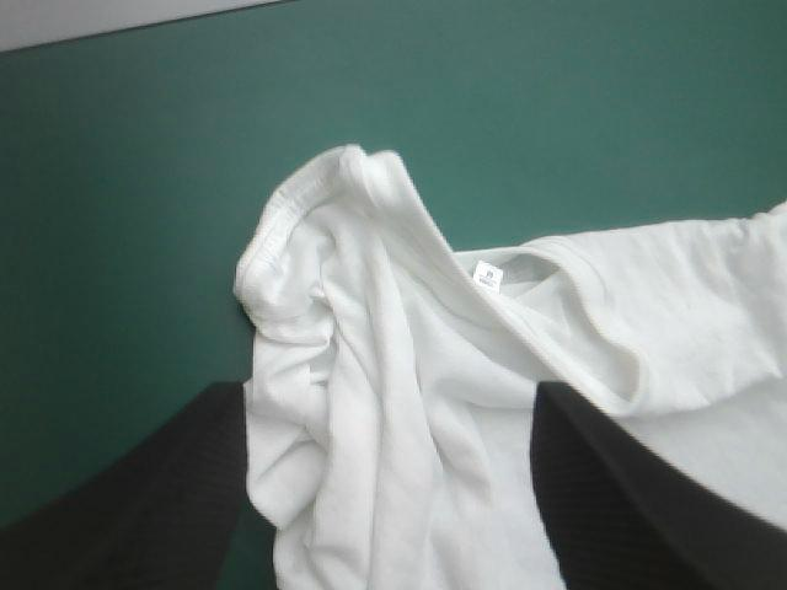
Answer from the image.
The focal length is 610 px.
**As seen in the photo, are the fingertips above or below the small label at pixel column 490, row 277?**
below

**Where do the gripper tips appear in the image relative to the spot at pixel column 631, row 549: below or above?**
above

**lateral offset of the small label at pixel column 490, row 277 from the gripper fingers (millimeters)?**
54 mm to the right

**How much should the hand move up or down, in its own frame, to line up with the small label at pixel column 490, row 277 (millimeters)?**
49 mm down

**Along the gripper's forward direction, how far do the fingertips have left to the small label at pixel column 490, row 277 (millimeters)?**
200 mm

